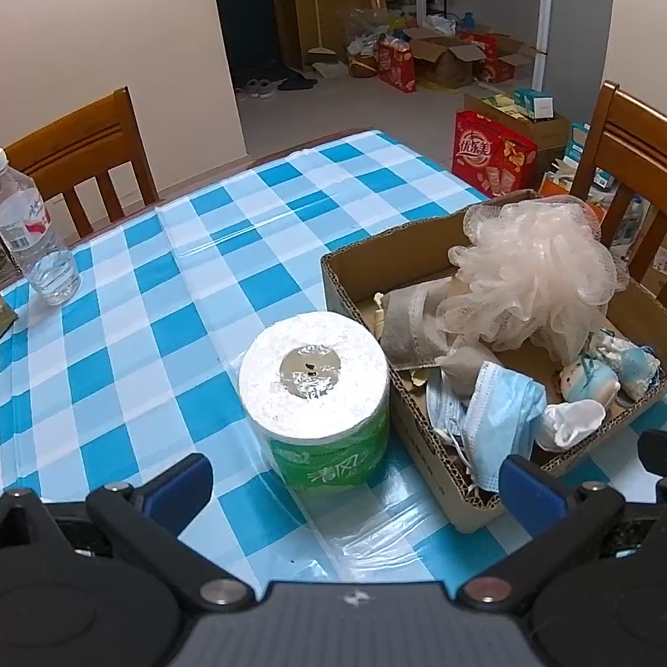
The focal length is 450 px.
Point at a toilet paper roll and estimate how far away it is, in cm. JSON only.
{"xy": [316, 393], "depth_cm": 27.8}
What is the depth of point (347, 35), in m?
3.097
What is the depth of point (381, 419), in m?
0.291
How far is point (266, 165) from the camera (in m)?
0.659
